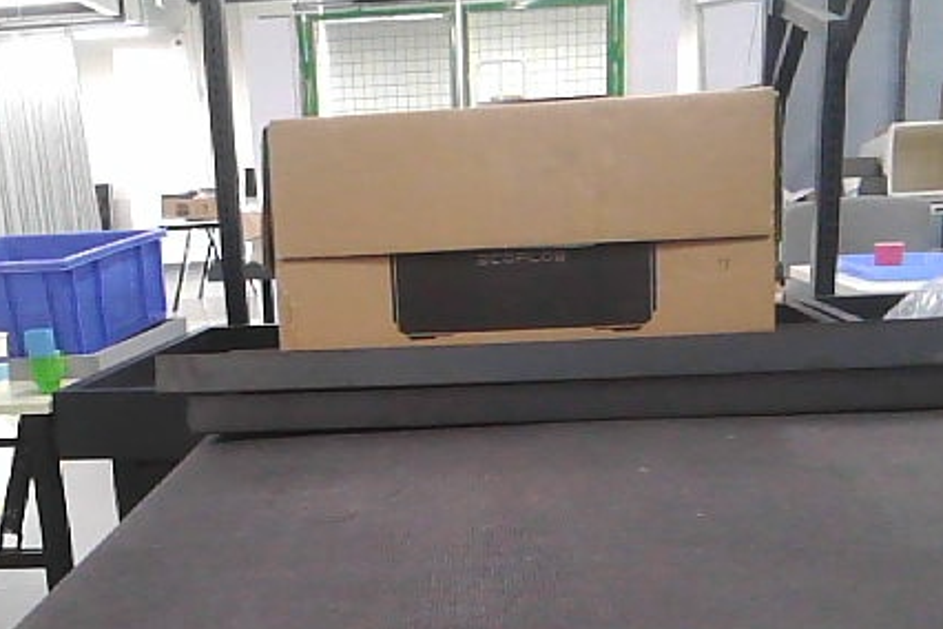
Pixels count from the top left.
Q: To put the blue bin at (x=94, y=286) at the image centre by turning the camera, should the camera turn right or left?
A: left
Q: Suppose a robot must pull the blue bin at (x=94, y=286), not push it, so it ends up further off-centre in the image. Which side of the blue bin at (x=94, y=286) should the gripper hold, left or right?
A: left
